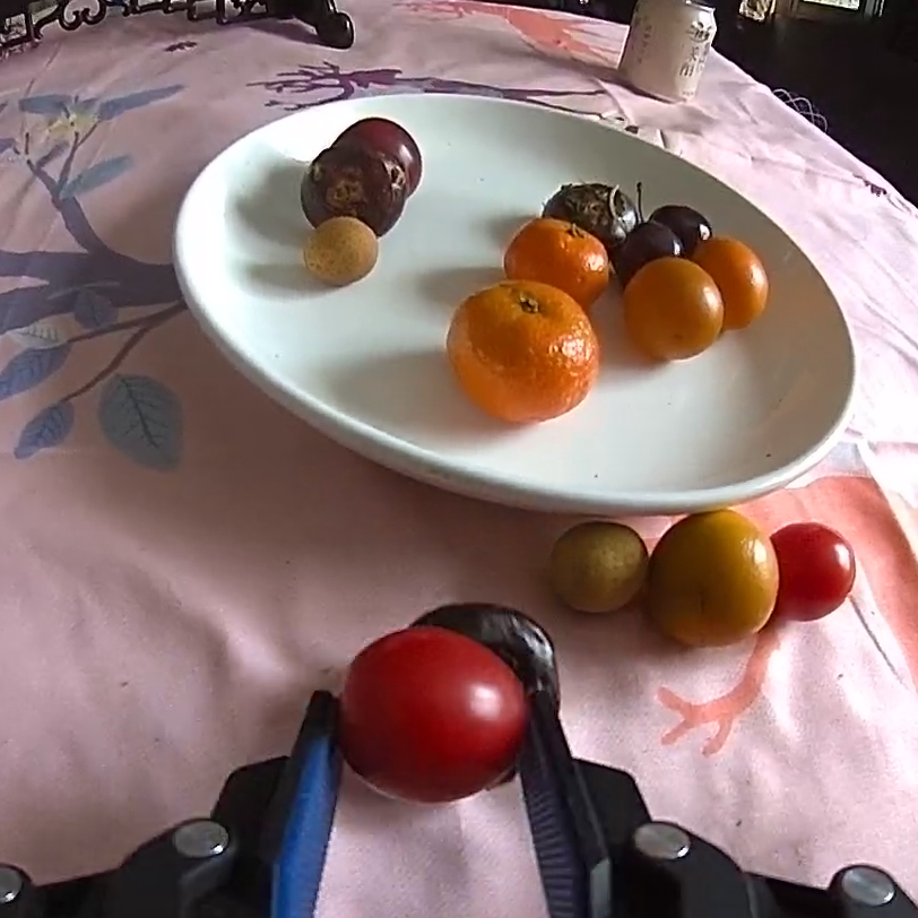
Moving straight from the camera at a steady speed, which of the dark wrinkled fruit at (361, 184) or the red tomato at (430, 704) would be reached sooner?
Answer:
the red tomato
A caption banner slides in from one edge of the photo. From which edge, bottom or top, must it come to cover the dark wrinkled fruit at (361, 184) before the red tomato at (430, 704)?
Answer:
top
